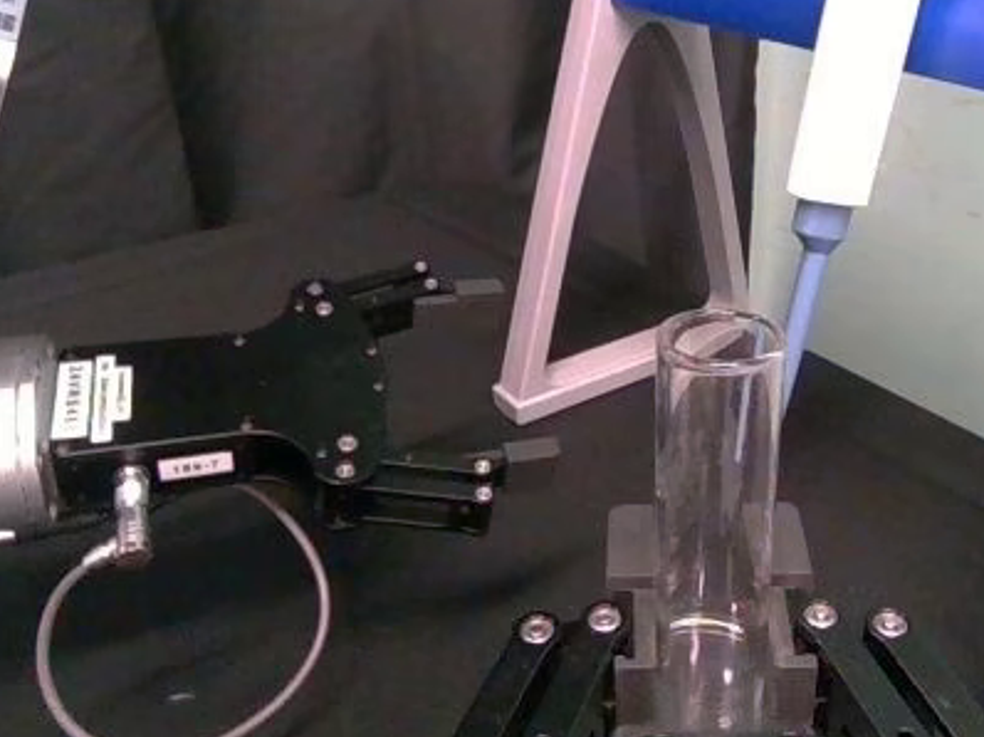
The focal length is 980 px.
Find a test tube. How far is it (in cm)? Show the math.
Position in the image: (698, 513)
Edges: (656, 520), (772, 520)
Apparent size = 772 − 656 = 116 px
True size ≈ 1.7 cm
Depth = focal length × true size ÷ apparent size = 980 × 1.7 ÷ 116 = 14.4 cm
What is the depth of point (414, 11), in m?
0.735
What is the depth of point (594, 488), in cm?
45.8
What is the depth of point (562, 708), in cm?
12.0
